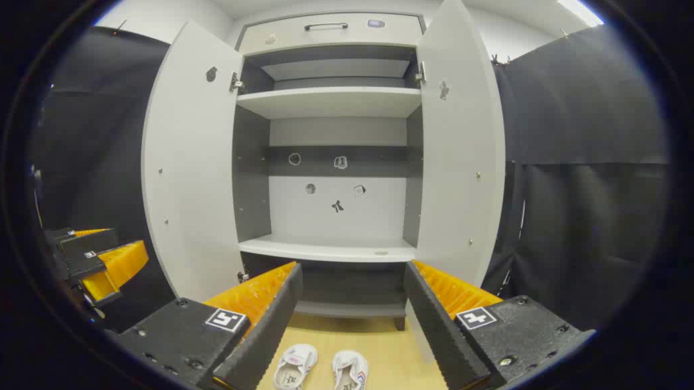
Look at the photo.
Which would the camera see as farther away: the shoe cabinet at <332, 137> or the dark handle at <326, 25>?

shoe cabinet

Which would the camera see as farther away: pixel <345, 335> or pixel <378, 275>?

pixel <378, 275>

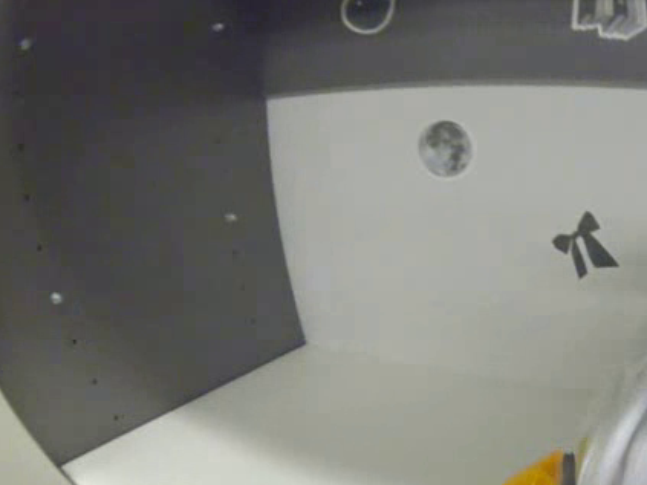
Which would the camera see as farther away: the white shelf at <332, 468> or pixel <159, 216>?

pixel <159, 216>

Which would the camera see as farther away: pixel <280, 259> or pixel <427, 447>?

pixel <280, 259>

